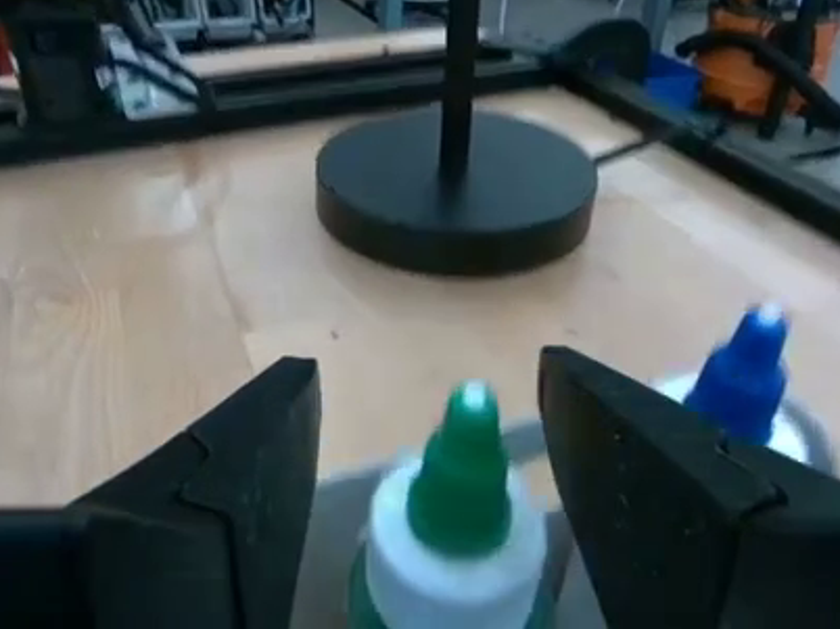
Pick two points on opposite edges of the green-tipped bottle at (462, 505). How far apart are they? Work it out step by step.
Physical size ≈ 2.4 cm
Opposite edges: (372, 505), (531, 505)
Size in the image = 531 - 372 = 159 px
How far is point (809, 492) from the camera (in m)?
0.062
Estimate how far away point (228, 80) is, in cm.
49.1
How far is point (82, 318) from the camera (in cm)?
29.7
